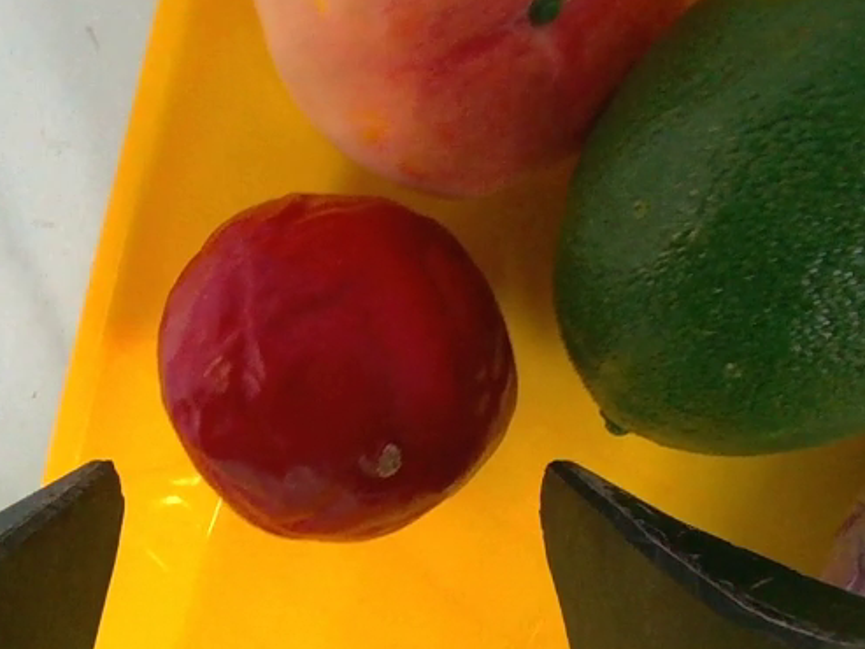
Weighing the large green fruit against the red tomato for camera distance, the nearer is the large green fruit.
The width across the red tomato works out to 0.065m.
